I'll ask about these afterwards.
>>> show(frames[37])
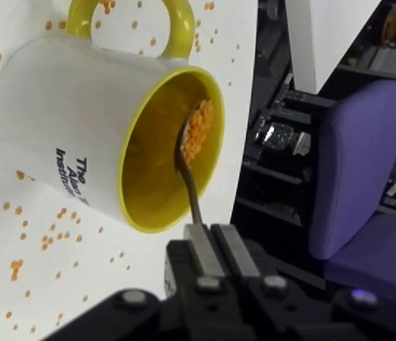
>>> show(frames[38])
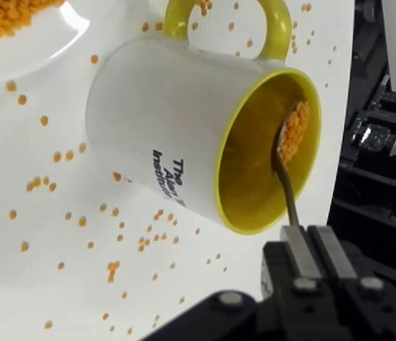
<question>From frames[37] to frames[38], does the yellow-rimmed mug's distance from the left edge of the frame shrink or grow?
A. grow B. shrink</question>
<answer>A</answer>
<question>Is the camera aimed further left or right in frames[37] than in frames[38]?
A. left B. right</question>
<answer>B</answer>
